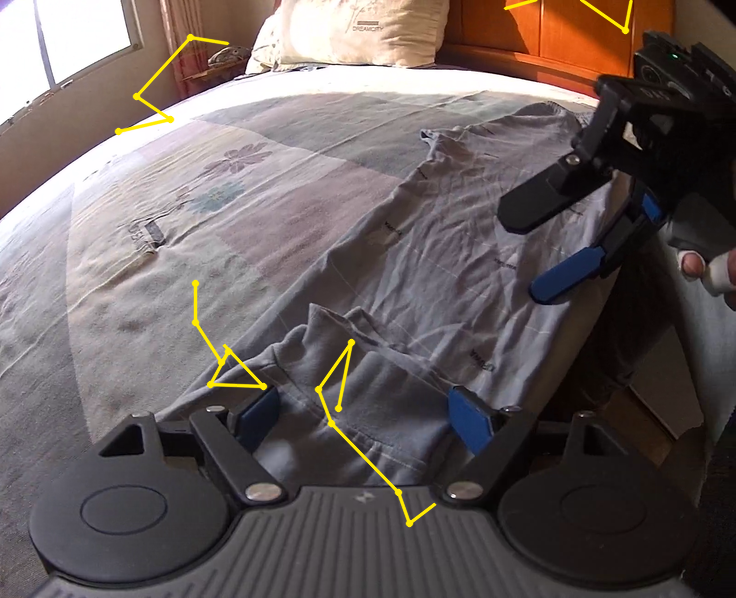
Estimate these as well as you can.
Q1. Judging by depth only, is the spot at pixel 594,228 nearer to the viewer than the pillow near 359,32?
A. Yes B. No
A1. A

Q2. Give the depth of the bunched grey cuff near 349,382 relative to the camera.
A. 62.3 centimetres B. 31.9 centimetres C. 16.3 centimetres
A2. C

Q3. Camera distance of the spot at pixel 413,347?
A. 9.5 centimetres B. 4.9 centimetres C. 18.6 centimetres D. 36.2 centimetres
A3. C

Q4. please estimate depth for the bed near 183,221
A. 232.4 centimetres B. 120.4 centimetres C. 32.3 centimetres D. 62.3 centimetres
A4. C

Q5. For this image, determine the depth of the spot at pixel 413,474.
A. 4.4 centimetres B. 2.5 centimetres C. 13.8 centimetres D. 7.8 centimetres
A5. C

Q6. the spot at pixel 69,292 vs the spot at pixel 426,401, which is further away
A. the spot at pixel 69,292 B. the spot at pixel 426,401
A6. A

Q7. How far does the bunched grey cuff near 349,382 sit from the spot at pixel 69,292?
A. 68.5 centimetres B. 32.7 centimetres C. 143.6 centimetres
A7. B

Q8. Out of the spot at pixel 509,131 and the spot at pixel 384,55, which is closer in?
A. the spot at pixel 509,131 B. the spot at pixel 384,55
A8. A

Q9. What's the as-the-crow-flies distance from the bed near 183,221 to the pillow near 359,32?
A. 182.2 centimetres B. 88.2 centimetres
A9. B

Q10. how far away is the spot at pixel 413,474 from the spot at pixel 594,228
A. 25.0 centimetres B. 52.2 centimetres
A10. A

